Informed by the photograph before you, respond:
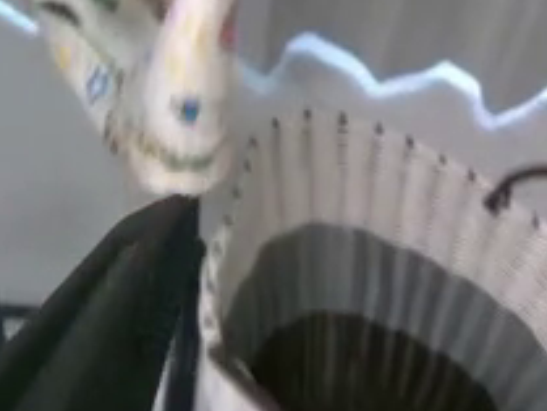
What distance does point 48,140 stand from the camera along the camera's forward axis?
133.4cm

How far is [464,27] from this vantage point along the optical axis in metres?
1.396

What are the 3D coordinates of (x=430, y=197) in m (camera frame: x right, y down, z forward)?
(0.156, -0.008, 0.827)

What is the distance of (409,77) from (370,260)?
0.615 m

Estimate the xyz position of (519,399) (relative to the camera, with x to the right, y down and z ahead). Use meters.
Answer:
(0.274, 0.217, 0.905)

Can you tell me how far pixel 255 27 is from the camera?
1386 mm

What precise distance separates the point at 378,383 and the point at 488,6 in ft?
2.185

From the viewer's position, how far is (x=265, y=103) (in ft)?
4.601

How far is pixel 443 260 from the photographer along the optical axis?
874 millimetres

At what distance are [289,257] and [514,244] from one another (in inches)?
10.22

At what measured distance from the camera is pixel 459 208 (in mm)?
808

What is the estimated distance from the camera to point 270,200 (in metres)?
0.855

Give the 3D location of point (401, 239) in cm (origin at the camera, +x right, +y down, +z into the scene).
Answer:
(13.8, 3.6, 89.4)

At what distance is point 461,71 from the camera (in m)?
1.469

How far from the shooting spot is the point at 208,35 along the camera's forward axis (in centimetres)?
44.1
